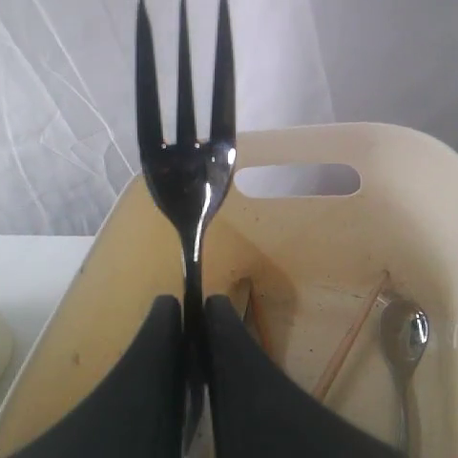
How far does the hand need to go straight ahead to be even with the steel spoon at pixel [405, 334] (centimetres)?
about 15.7 cm
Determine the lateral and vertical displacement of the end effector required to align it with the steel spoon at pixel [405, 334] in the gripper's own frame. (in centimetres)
14.6 cm right, 11.2 cm down
